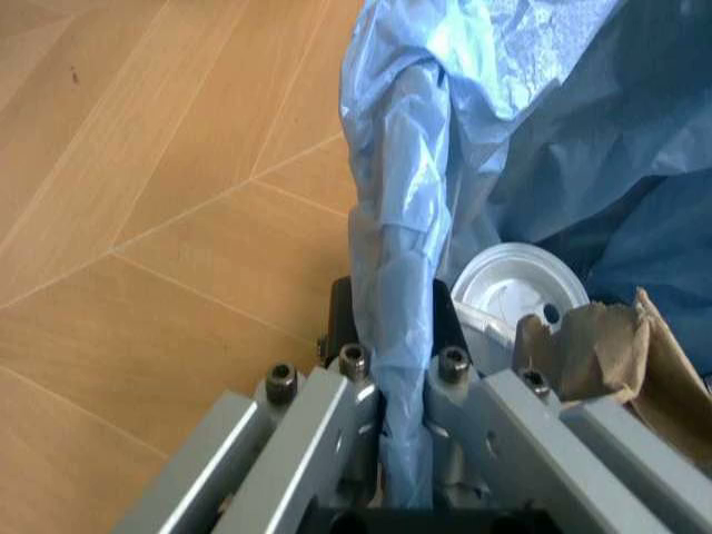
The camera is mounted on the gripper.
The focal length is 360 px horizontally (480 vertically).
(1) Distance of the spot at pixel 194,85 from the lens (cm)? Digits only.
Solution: 57.3
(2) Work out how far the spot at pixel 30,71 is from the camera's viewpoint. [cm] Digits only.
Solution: 58.5
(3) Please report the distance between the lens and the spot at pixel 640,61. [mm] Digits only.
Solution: 170
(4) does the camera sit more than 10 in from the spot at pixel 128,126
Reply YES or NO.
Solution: YES
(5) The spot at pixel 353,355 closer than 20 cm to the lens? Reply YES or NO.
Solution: YES
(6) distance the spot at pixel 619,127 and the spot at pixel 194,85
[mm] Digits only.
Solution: 575
